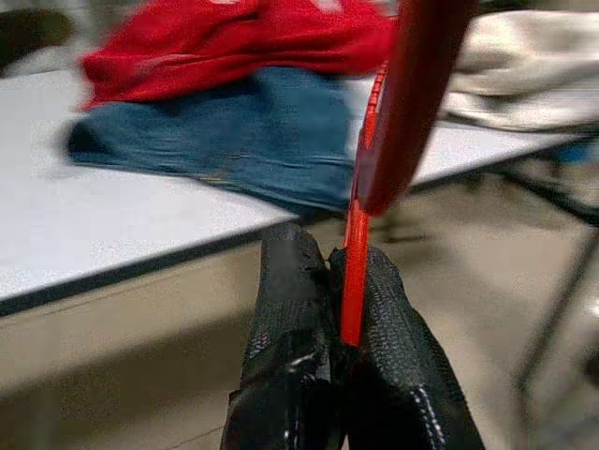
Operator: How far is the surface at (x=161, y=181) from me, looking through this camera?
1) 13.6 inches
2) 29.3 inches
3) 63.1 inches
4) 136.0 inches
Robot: 1
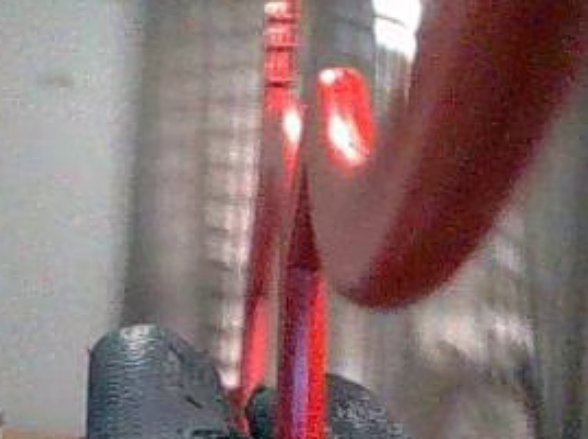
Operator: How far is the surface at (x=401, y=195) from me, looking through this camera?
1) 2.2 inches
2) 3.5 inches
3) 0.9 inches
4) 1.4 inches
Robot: 1
